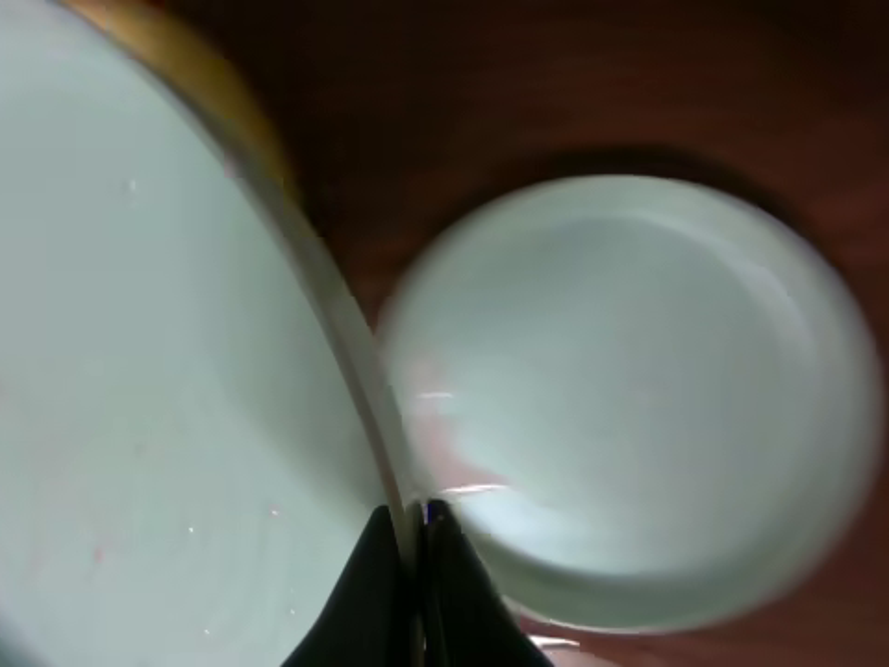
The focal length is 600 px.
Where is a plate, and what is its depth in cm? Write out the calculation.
Pixel: (630, 352)
Endpoints: (577, 179), (709, 623)
Span in pixels = sqrt((709 - 577)^2 + (623 - 179)^2) = 463 px
True span: about 19.1 cm
Depth = focal length * true span / span in pixels = 600 * 19.1 / 463 = 24.8 cm
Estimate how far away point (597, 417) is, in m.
0.251
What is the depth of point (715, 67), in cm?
23.0
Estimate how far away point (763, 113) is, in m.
0.229
